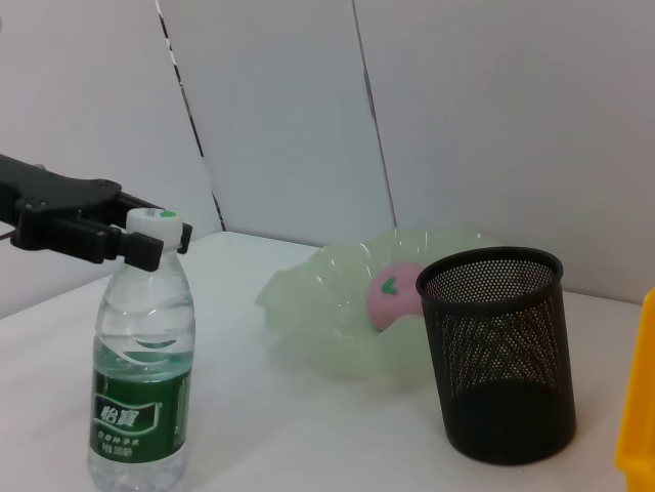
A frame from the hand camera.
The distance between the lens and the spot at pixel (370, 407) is 44.5 cm.
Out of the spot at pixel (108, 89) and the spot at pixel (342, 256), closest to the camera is the spot at pixel (342, 256).
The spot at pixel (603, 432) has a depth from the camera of 37.0 cm.
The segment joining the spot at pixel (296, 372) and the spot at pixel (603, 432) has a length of 24.0 cm.
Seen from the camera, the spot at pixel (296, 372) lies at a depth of 51.7 cm.
